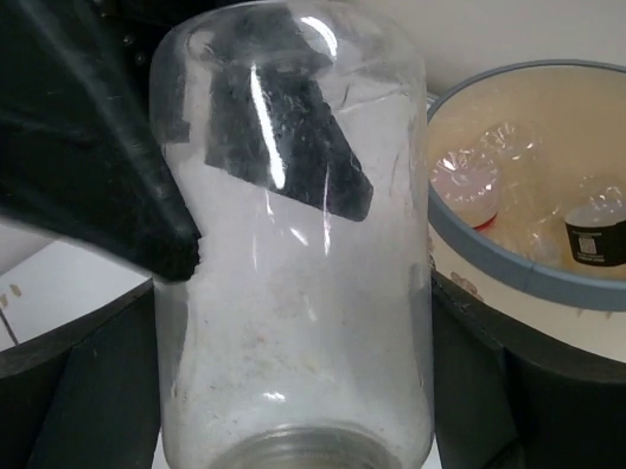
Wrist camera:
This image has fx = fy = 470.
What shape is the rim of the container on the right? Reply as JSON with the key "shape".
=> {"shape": "round"}
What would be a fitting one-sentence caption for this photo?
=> A clear plastic bottle is seen up close at a dark gripper, beside a round bin of bottles.
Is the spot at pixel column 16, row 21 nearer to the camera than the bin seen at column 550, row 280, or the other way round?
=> the spot at pixel column 16, row 21
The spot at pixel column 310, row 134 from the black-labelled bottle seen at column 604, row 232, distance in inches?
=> 16.8 inches
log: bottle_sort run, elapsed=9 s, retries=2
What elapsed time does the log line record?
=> The log line records an elapsed time of 9 s.
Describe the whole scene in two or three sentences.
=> A clear plastic bottle fills the middle of the view, close to the camera and between dark gripper parts. To the right is a round container with a grey rim and a beige interior, holding more clear plastic bottles. The surface around it is pale, with some brownish marks.
